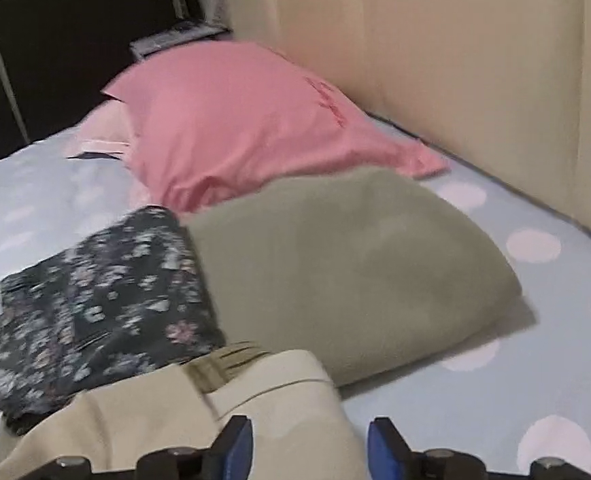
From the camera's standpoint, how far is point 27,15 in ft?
5.522

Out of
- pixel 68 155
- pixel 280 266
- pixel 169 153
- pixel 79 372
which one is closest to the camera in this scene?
pixel 79 372

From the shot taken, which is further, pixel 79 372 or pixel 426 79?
pixel 426 79

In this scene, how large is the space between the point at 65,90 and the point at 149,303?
1.763 metres

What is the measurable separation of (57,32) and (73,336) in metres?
1.783

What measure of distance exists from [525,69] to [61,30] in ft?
6.031

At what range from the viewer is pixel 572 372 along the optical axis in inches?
15.60

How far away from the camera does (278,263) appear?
48.1 centimetres

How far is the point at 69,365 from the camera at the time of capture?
0.411m

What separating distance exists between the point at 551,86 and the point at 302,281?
349mm

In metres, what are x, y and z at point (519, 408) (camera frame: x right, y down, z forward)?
(0.188, 0.137, 0.377)

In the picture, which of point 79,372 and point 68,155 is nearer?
point 79,372

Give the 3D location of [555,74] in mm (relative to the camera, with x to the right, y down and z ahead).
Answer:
(278, -190, 484)

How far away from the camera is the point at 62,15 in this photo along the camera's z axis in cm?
173.8

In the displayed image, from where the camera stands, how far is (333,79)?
966 millimetres

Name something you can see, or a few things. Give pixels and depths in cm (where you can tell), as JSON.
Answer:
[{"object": "beige garment", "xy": [252, 414]}, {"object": "floral garment", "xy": [103, 305], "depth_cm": 46.0}]

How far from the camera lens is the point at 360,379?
42.7cm

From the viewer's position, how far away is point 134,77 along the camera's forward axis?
96.6 centimetres
